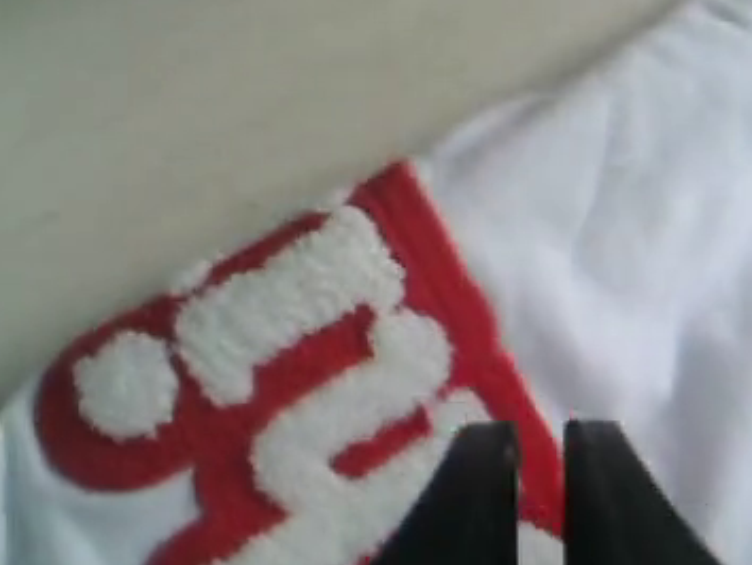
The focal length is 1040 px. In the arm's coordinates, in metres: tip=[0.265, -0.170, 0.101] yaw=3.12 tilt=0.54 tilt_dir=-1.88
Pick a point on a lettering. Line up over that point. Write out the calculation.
Lettering: at (283, 374)
Spot straight below the gripper: (446, 444)
Error right in the picture ≈ -0.037 m
Error up in the picture ≈ 0.016 m
Picture right, in the arm's axes = (cos(yaw), sin(yaw)) = (cos(3.12), sin(3.12)) = (-1.000, 0.022)
Picture up, in the arm's axes = (-sin(yaw), cos(yaw)) = (-0.022, -1.000)
Move = error right × picture right + error up × picture up = -0.037 × (-1.000, 0.022) + 0.016 × (-0.022, -1.000) = (0.037, -0.017) m
Target = tip + move = (0.265, -0.170) + (0.037, -0.017) = (0.302, -0.187) m
Distance to move = √(0.037² + (-0.017)²) = 0.041 m
Already lined up (within 0.02 m)? 0.041 ≥ 0.02, so no
